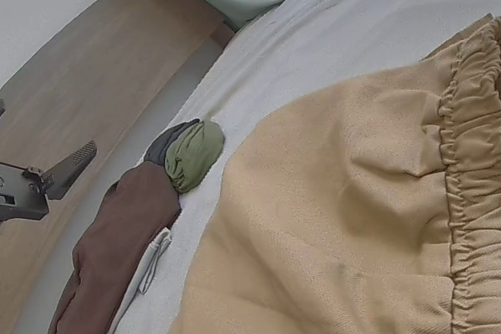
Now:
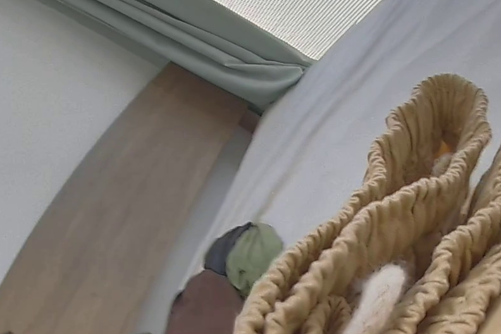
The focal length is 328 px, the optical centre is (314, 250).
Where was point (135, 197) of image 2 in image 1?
[91, 91]
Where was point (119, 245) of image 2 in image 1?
[66, 138]
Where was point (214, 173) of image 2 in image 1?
[177, 81]
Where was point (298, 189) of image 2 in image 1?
[252, 91]
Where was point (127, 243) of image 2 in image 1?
[74, 137]
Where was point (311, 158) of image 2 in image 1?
[271, 64]
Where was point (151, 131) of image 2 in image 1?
[119, 28]
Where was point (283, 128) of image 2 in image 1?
[253, 42]
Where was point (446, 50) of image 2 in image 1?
out of view
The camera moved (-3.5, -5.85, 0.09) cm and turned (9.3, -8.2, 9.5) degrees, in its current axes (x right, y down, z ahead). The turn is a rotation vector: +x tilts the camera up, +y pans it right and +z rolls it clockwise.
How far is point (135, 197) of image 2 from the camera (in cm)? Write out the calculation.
Same point in image 1: (91, 91)
Lens distortion: too large to triangulate
Depth ~ 97.5 cm
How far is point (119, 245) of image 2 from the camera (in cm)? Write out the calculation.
Same point in image 1: (66, 138)
Lens distortion: too large to triangulate
Depth ~ 89.9 cm
